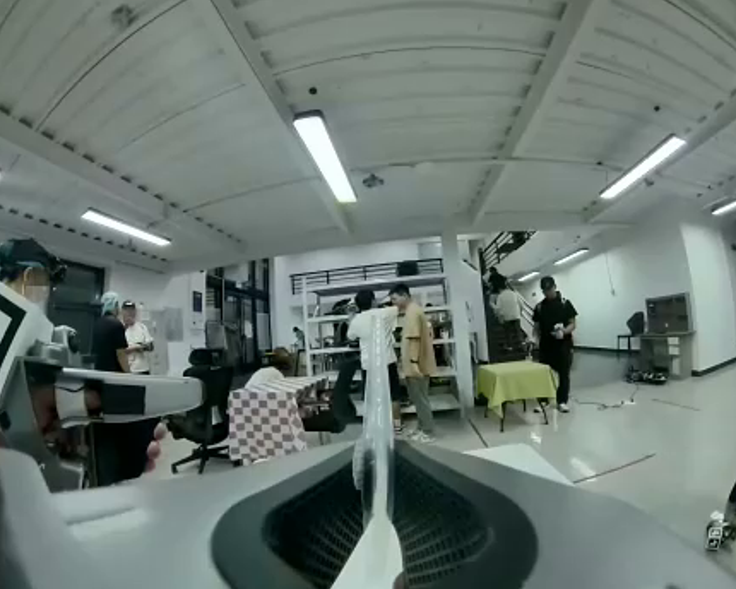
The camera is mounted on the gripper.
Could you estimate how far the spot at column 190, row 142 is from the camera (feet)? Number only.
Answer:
6.6
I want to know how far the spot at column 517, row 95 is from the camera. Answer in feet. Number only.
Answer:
5.5
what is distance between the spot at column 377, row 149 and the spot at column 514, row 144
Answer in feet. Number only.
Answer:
4.4
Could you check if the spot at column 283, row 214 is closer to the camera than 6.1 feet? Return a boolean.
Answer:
False
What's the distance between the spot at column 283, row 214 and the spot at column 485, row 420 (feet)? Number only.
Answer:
12.7
